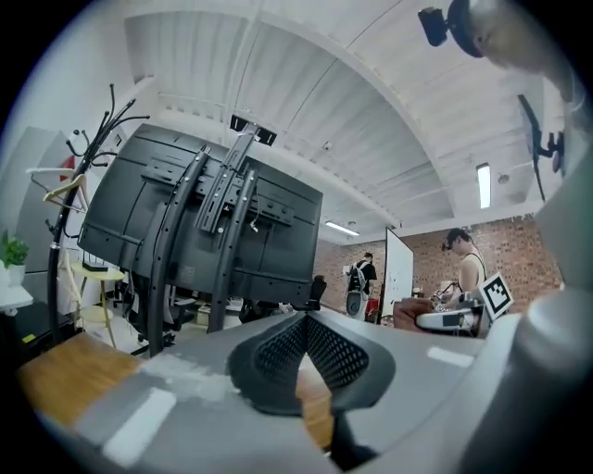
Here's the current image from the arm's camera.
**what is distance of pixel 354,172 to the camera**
about 206.8 cm

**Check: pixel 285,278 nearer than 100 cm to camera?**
yes

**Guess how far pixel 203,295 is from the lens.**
about 246.1 cm

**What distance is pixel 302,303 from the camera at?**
about 65.4 cm

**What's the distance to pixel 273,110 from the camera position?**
about 132.3 cm

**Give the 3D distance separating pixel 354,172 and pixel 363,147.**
about 52.8 cm

